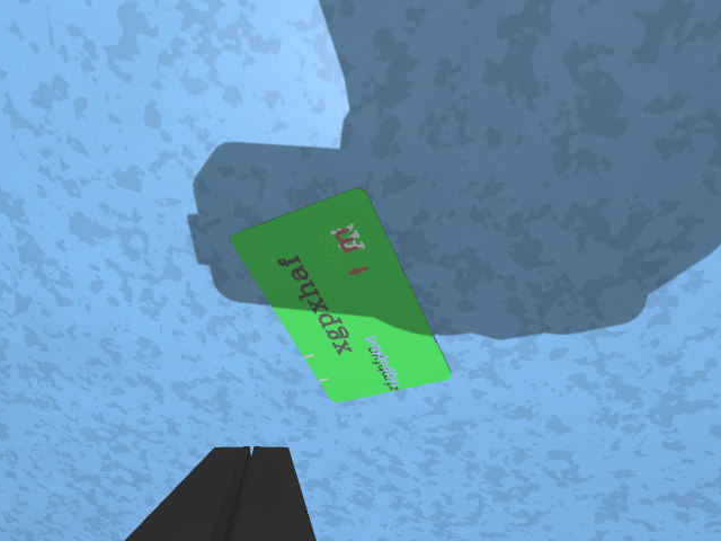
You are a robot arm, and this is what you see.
By what amount is the card seen at [344, 298] deeper than the spot at pixel [382, 36], in mm?
48 mm

Between the spot at pixel [121, 540] and the card seen at [344, 298], what's the distance, in mm?
251 mm

Depth of the spot at pixel [659, 21] from the viewer, in mm?
124 mm

How much distance separates the camera from the spot at pixel [390, 457], in mm?
228 mm

The spot at pixel [277, 148] vs the spot at pixel [121, 540]: is the first one nearer the camera? (Y/N)
Y

Distance to the spot at pixel [167, 188] exceeds distance to the spot at pixel [92, 20] by how much, in mm?
26 mm

Give me the direct distance from the spot at pixel [167, 188] to the spot at pixel [382, 36]. (in mm)
89 mm

